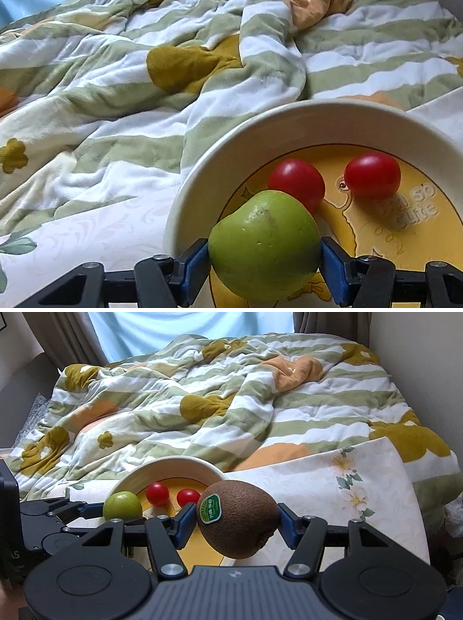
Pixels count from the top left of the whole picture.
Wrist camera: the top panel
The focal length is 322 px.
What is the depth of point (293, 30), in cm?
60.4
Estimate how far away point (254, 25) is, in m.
0.55
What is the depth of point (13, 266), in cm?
17.7
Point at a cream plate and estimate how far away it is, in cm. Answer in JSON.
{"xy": [452, 187], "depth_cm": 18.5}
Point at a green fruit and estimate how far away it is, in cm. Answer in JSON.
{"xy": [263, 245], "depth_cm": 12.3}
